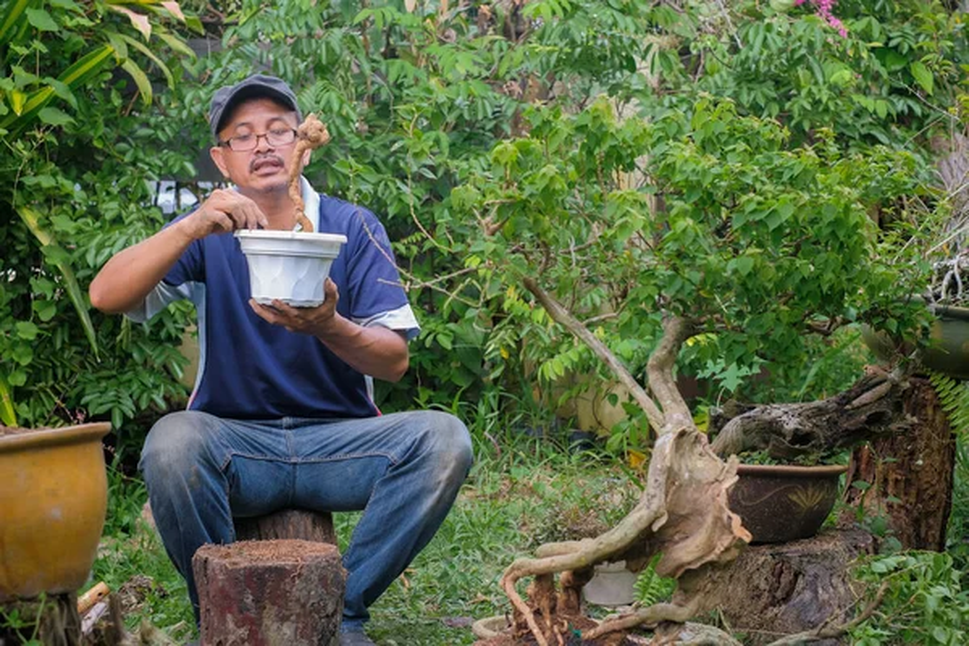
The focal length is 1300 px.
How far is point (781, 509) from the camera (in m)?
4.035
